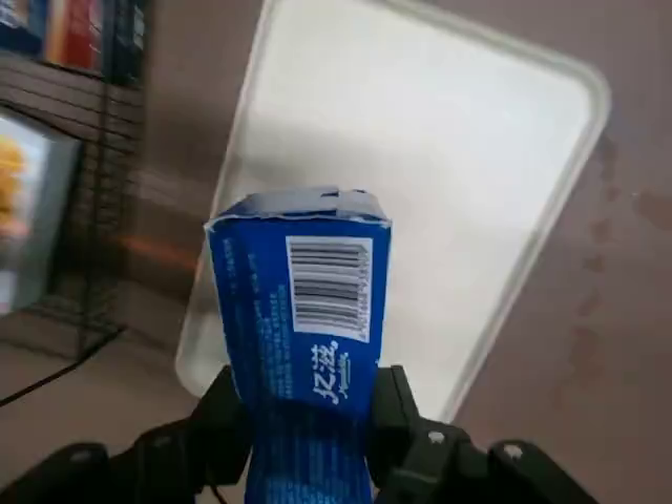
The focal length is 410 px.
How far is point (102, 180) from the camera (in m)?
0.34
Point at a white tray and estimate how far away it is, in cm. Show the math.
Location: (467, 125)
Opposite edges: (239, 104), (536, 256)
Apparent size = sqrt((536 - 239)^2 + (256 - 104)^2) = 334 px
Physical size ≈ 26.7 cm
Distance = focal length * physical size / apparent size = 410 * 26.7 / 334 = 32.8 cm
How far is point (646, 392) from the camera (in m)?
0.36
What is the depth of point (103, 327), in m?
0.38
